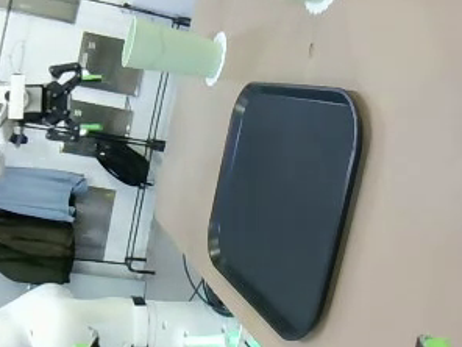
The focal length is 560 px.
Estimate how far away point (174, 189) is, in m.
1.088
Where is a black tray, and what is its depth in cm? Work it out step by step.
Location: (295, 138)
Edges: (259, 312), (306, 86)
Apparent size = √((306 - 259)² + (312 - 86)²) = 231 px
True size ≈ 26.5 cm
Depth = focal length × true size / apparent size = 560 × 26.5 / 231 = 64.2 cm
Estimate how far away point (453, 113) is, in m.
0.411
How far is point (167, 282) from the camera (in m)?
4.027
